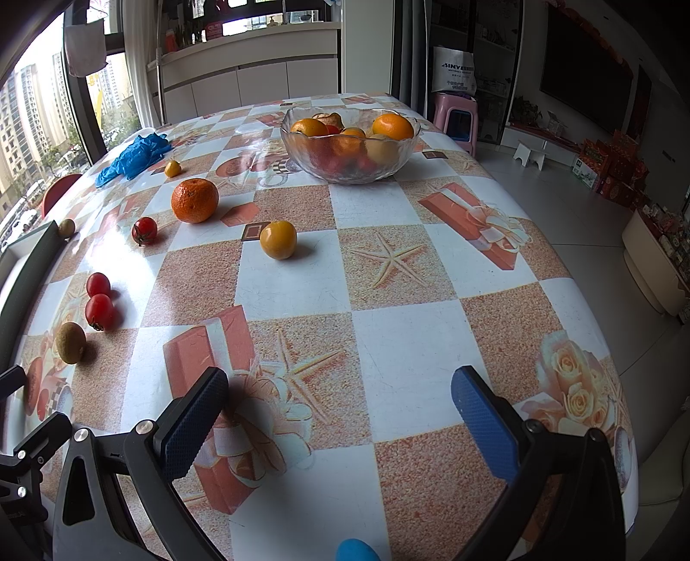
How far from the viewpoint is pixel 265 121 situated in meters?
0.36

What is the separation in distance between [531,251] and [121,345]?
284 mm

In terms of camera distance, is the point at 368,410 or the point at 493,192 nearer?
the point at 368,410

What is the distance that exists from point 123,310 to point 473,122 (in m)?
1.86

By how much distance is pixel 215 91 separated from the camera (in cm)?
107.2

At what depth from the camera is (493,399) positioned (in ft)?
0.25

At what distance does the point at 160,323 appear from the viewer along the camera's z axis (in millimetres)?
130

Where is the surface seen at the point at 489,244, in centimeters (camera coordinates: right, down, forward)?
(10.6, -3.5, 16.3)

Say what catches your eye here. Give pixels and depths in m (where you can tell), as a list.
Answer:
- pink stool (455,117): 1.242 m
- tan round fruit (70,342)
- glass bowl (350,171)

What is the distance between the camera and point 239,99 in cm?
115.1

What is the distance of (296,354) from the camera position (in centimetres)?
12.1

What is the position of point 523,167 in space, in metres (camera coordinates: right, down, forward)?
(1.500, -1.032, 1.578)

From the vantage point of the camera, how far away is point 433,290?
14.3 centimetres

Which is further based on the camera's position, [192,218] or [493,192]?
[493,192]

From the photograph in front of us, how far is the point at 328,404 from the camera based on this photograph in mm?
107

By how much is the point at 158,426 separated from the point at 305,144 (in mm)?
192

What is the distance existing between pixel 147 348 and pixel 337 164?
180 millimetres

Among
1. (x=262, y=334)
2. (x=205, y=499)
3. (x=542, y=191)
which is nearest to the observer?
(x=205, y=499)
